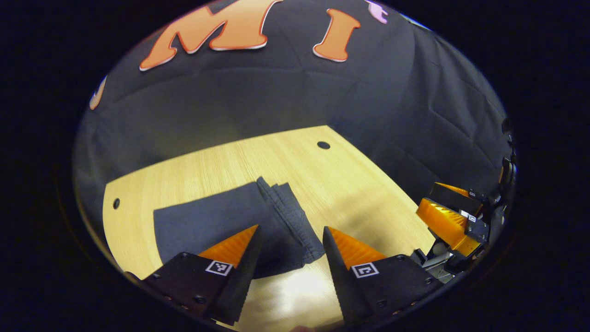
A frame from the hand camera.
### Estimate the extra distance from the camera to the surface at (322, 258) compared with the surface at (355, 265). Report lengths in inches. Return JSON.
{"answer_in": 6.5}

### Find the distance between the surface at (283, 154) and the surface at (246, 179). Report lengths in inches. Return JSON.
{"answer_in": 6.7}

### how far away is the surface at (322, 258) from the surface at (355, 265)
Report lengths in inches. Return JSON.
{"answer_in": 8.2}

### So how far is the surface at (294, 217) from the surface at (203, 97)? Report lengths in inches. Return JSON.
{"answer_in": 16.4}

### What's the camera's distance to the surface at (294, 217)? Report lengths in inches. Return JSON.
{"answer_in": 12.0}

